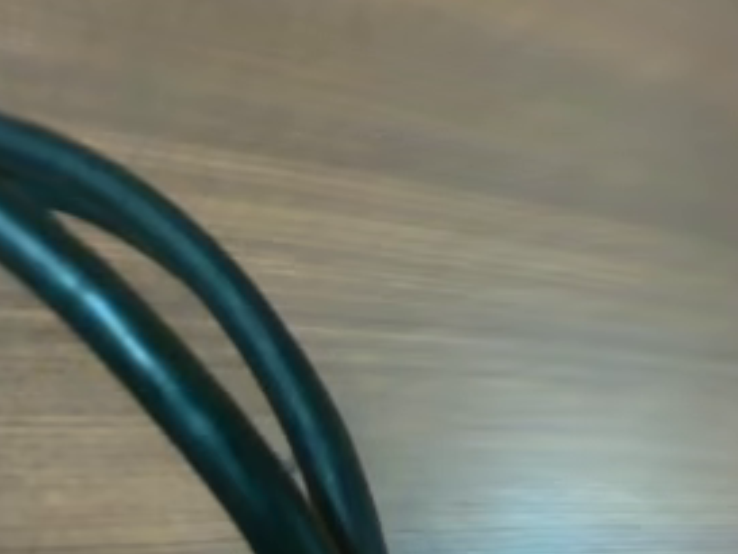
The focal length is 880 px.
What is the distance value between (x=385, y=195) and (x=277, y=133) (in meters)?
0.032

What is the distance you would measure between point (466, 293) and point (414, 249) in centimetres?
1.8

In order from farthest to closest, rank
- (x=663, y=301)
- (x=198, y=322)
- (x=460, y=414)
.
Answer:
(x=663, y=301) → (x=460, y=414) → (x=198, y=322)

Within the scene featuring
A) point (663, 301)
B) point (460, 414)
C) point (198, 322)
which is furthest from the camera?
point (663, 301)

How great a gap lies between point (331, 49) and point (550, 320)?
0.306 ft

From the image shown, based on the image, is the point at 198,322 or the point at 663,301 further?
the point at 663,301

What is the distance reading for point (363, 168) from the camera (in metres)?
0.227

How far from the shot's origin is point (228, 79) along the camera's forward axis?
21.5 centimetres

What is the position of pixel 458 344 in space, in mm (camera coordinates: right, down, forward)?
(23, 18, 229)

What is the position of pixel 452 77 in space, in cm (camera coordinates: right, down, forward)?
(2.3, -5.4, 24.7)

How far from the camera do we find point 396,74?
0.782ft

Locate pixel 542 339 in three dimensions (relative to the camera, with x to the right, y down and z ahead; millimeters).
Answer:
(48, 17, 242)

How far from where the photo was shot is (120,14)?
20.6 centimetres

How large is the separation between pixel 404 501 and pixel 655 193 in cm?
13.0

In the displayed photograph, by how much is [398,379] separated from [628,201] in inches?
3.90

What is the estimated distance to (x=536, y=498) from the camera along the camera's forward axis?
9.07 inches

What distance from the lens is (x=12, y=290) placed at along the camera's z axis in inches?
7.18

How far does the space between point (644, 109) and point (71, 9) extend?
17.1 centimetres

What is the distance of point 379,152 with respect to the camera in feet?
0.757

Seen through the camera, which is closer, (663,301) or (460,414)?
(460,414)

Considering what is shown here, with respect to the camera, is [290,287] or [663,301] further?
[663,301]

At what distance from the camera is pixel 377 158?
0.230 metres

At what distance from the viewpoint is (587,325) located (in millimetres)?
251
